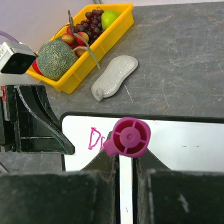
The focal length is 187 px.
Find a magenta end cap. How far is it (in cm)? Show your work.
Pixel: (130, 137)
Edges: (110, 136), (150, 138)
Size in the image = √((150 - 110)² + (138 - 136)²) = 40 px
Physical size ≈ 1.7 cm
Distance from the camera = focal length · physical size / size in the image = 187 · 1.7 / 40 = 7.9 cm
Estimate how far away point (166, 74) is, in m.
0.461
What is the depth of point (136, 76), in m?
0.495
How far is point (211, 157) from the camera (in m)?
0.191
